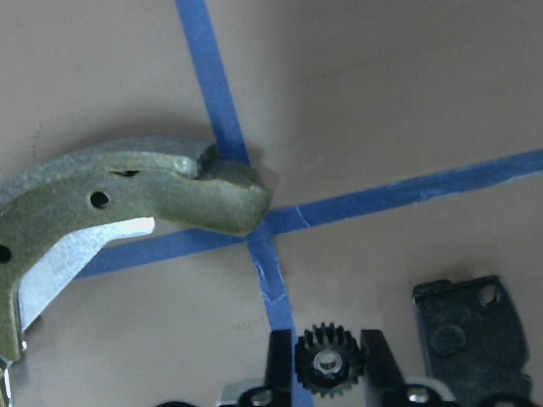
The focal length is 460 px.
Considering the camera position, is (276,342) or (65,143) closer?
(276,342)

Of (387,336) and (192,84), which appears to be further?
(387,336)

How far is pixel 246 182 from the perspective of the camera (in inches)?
5.91

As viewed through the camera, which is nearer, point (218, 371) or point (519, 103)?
point (519, 103)

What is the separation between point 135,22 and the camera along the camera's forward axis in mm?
158

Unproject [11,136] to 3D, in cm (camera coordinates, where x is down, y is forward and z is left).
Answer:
(-2.4, 17.1, 9.5)

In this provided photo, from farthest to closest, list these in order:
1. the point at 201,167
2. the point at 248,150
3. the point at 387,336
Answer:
the point at 387,336 > the point at 248,150 > the point at 201,167

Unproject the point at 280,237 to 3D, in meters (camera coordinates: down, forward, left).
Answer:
(0.013, 0.179, -0.004)

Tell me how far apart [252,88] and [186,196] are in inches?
1.81

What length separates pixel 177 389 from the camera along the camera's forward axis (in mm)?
200

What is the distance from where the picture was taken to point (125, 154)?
14.0 centimetres

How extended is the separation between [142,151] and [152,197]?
1.9cm

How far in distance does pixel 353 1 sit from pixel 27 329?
181mm

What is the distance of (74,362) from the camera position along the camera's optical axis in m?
0.197

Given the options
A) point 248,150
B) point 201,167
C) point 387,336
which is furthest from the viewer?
point 387,336

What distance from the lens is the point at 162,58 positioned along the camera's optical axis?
0.161 m

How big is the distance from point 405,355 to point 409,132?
0.309 feet

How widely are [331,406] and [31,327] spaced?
0.429 feet

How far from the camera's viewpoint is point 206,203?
0.496 ft

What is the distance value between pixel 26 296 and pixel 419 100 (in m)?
0.161

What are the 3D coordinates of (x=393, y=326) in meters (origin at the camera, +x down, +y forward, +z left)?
(0.051, 0.189, -0.051)

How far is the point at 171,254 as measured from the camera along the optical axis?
0.182 metres

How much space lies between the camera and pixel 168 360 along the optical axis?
19.6cm
